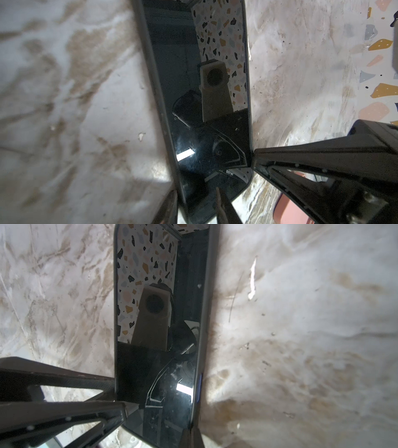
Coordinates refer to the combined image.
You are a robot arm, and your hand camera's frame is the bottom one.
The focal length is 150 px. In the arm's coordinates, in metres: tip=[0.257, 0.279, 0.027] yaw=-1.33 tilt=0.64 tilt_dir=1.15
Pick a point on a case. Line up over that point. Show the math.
Case: at (208, 308)
Where the gripper would land: (196, 427)
Gap right in the picture ≈ 0.009 m
Gap up in the picture ≈ 0.072 m
Picture right, in the arm's axes = (cos(yaw), sin(yaw)) = (cos(-1.33), sin(-1.33)) = (0.238, -0.971)
Picture up, in the arm's axes = (-sin(yaw), cos(yaw)) = (0.971, 0.238)
Move = gap right · picture right + gap up · picture up = 0.009 · (0.238, -0.971) + 0.072 · (0.971, 0.238) = (0.072, 0.008) m
Goal = tip + move = (0.257, 0.279) + (0.072, 0.008) = (0.329, 0.287) m
Length of the move = √(0.072² + 0.008²) = 0.072 m
Lined up before moving (within 0.02 m)? 0.072 ≥ 0.02, so no
